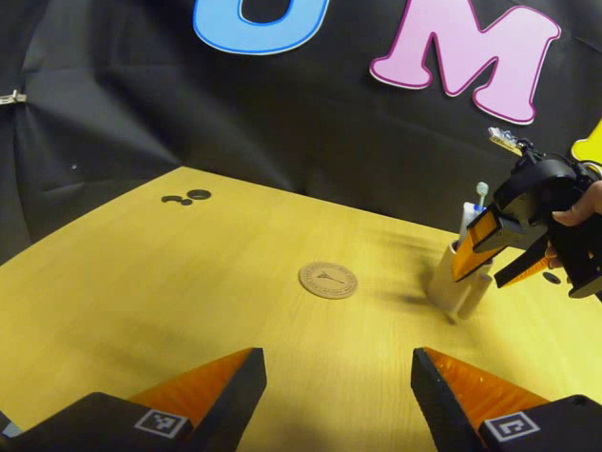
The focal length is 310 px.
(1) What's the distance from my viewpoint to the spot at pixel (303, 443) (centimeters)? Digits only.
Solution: 20.7
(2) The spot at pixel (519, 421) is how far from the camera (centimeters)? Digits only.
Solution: 6.0
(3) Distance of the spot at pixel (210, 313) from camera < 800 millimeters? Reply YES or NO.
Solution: YES.
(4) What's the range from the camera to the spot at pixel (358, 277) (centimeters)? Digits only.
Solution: 46.5
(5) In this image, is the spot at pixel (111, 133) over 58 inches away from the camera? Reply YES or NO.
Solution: NO.
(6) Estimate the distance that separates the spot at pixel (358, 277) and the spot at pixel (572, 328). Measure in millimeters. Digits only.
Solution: 461
